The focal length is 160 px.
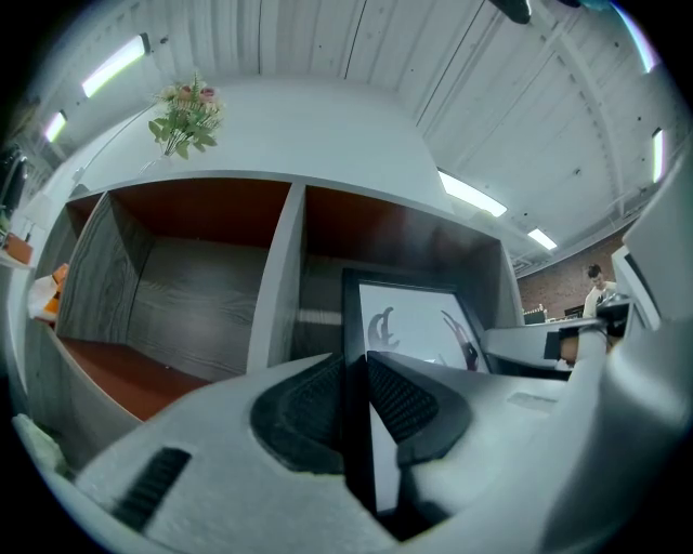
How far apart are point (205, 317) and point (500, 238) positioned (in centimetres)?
41.5

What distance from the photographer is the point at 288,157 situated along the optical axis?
1.026 feet

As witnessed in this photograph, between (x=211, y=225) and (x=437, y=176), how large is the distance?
0.572 m

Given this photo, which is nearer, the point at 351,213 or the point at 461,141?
the point at 351,213

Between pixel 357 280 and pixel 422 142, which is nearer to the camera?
pixel 357 280

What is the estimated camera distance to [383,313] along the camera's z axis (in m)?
0.143

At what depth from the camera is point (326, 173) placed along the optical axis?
0.315m

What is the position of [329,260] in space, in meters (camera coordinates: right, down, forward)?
(-0.032, -0.021, 0.248)

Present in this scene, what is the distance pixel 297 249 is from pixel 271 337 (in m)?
0.082

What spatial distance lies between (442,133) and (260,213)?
6.174 feet

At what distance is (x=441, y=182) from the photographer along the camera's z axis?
41.9cm

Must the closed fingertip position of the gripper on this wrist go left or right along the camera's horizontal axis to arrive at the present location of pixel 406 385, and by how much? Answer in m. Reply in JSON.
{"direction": "right", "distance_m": 0.020}

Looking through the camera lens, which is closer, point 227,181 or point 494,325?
point 227,181

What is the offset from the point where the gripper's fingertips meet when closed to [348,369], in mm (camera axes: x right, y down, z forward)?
(-10, 20, 5)

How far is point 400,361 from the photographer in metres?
0.093

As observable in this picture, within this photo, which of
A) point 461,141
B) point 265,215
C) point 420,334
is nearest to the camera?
point 420,334

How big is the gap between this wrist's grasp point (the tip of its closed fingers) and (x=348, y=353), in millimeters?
16

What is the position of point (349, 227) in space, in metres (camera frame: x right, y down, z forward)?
(-0.002, -0.052, 0.178)

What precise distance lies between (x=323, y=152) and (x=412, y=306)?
406mm

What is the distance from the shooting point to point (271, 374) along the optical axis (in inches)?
2.88

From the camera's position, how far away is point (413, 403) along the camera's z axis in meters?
0.065

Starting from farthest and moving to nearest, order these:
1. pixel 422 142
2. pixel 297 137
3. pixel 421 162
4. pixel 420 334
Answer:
pixel 422 142
pixel 421 162
pixel 297 137
pixel 420 334

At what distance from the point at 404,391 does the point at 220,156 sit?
0.525 metres

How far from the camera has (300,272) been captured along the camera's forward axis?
0.184 metres

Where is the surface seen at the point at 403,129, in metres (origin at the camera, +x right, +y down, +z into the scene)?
(0.219, -0.605, 0.529)

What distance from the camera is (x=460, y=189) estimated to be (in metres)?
1.263

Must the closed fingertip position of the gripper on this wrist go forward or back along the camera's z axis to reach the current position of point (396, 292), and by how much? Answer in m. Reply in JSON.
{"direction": "forward", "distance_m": 0.043}
